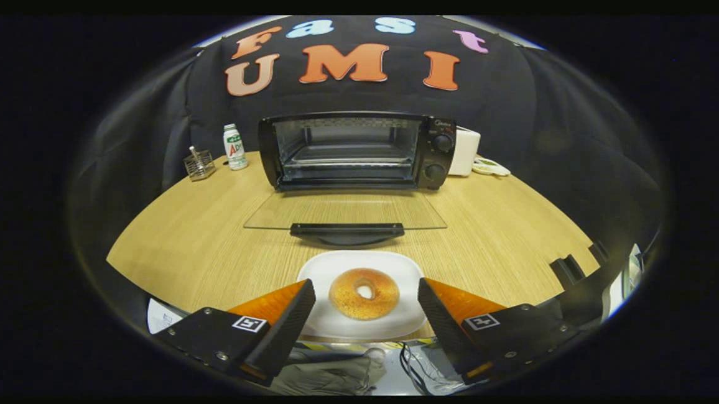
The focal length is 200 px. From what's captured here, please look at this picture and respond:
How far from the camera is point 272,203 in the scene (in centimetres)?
38.3

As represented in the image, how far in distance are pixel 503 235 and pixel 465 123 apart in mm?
734

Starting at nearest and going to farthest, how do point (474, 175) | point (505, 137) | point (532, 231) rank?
point (532, 231)
point (474, 175)
point (505, 137)

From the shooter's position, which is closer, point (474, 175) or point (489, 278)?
point (489, 278)

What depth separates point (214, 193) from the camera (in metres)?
0.428

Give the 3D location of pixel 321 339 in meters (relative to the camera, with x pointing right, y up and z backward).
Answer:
(-0.036, -0.141, -0.141)

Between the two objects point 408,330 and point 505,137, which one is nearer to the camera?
point 408,330

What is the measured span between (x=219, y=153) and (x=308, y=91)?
0.619m

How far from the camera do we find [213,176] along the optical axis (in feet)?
1.802

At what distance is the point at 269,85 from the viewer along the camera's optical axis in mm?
705

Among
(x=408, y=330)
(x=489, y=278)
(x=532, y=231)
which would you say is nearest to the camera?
(x=408, y=330)

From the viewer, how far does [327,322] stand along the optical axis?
0.159m

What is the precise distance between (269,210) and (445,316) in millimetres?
351

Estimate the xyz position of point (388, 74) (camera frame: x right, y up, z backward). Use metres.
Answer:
(0.113, 0.613, -0.681)

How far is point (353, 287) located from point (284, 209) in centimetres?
23.1

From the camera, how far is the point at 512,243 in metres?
0.266

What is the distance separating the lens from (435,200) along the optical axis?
1.312 ft

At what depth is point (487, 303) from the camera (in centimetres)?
8.7

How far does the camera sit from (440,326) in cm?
8.9

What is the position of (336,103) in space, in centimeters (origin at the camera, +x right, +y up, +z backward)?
(-10.2, 48.5, -77.1)

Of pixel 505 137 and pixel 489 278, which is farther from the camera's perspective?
pixel 505 137

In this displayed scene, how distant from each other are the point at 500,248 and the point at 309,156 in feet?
1.396

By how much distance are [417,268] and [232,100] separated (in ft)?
3.602
